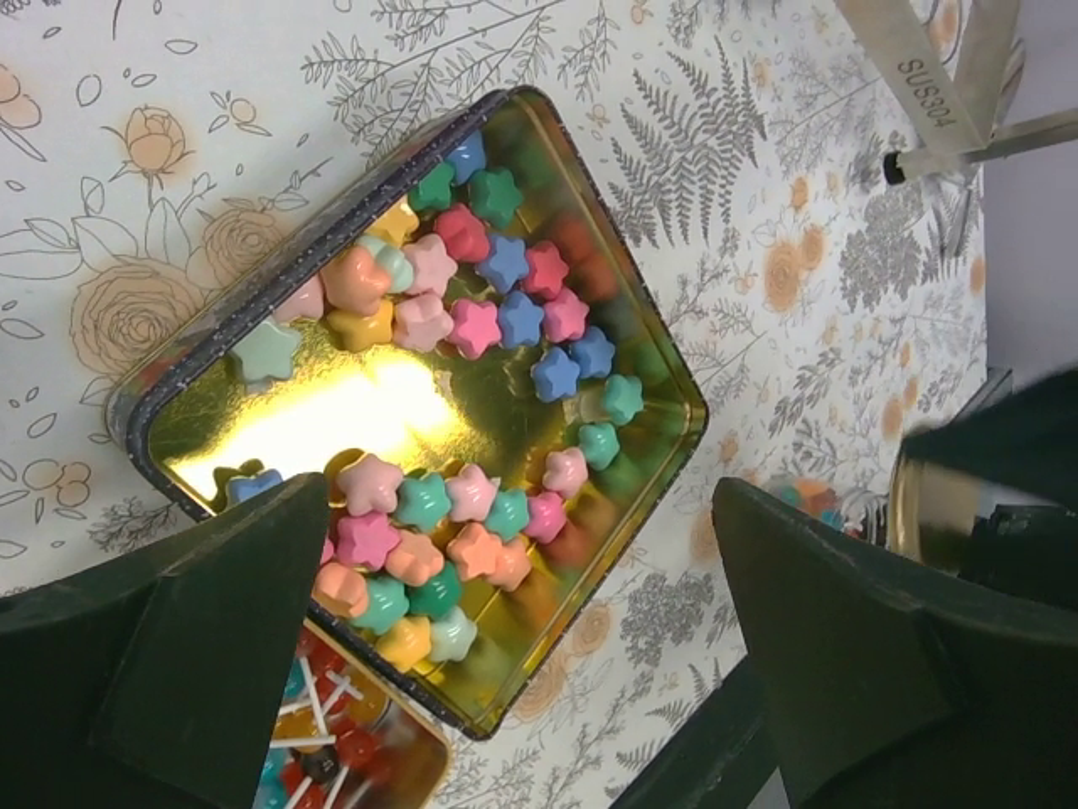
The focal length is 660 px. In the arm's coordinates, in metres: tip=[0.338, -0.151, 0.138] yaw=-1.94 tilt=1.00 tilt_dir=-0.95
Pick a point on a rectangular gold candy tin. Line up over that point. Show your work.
Rectangular gold candy tin: at (435, 412)
Going straight down, the gripper lands at: (315, 435)
Gap right in the image ≈ 0.049 m
Gap up in the image ≈ 0.005 m
Image right, in the arm's axes = (cos(yaw), sin(yaw)) = (cos(-1.94), sin(-1.94)) = (-0.361, -0.933)
Image up, in the arm's axes = (-sin(yaw), cos(yaw)) = (0.933, -0.361)
Move = gap right × image right + gap up × image up = 0.049 × (-0.361, -0.933) + 0.005 × (0.933, -0.361) = (-0.013, -0.048) m
Target = tip + move = (0.338, -0.151) + (-0.013, -0.048) = (0.325, -0.199) m
Length of the move = √((-0.013)² + (-0.048)²) = 0.050 m
Lined up to begin with (within 0.02 m)? 0.050 ≥ 0.02, so no
